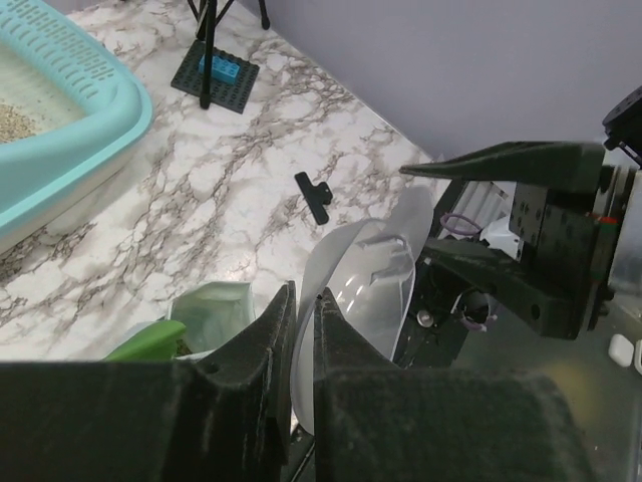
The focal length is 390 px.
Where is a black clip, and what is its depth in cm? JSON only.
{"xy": [317, 195], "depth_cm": 67.3}
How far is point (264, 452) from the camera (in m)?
0.062
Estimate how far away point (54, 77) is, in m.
0.501
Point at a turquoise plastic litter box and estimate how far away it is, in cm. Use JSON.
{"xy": [87, 105], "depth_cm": 49.4}
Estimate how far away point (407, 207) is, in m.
0.195
